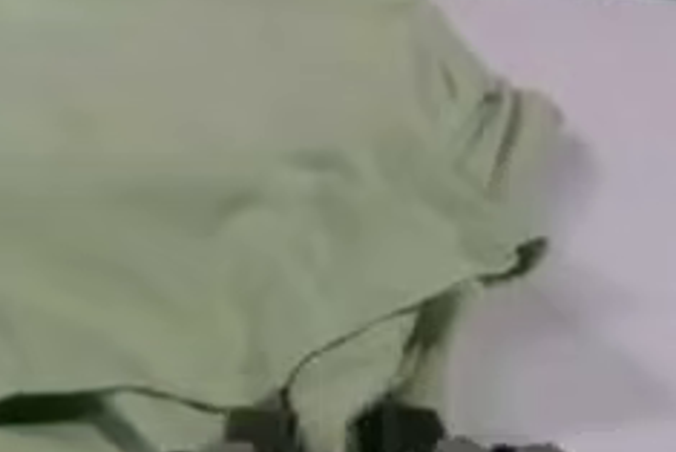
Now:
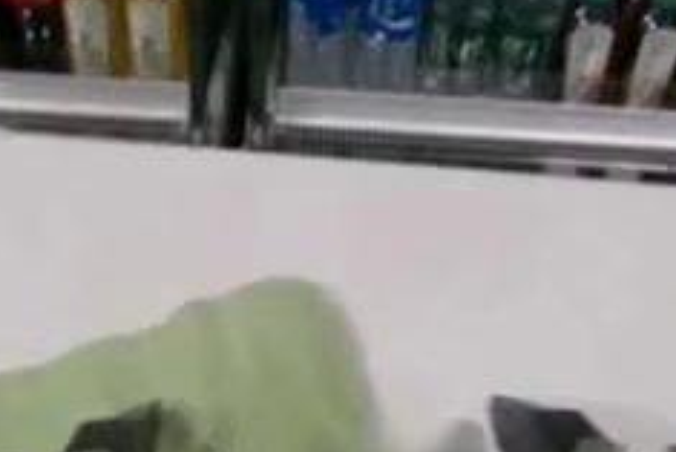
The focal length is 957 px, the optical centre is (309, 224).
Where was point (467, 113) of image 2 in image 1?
hidden
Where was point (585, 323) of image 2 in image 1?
[490, 40]
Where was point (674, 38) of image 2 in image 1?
hidden
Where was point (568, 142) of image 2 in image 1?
hidden
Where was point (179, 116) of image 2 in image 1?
hidden
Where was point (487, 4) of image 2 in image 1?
out of view
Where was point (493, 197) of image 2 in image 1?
out of view
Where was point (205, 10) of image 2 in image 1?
out of view
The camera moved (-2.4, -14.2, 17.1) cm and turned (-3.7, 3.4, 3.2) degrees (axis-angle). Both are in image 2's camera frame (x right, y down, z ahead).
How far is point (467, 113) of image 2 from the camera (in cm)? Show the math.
Match in image 1: hidden, so can't triangulate
Depth: about 105.1 cm
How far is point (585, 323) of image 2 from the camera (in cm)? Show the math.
Match in image 1: (490, 40)
Lens distortion: small
With the camera's turn undone = (490, 40) rotated by (3.7, -3.4, -3.2) degrees = (422, -31)
Parallax in y = -31 - 323 = -354 px
Pixels from centre = -31 - 224 = -255 px
Depth = (focal length * move down - pixels from centre * move ahead) / parallax = (957 * (-14.2) - (-255) * 17.1) / (-354) = (-13589.4 - (-4360.5)) / (-354) = -9228.9 / (-354) = 26.1 cm
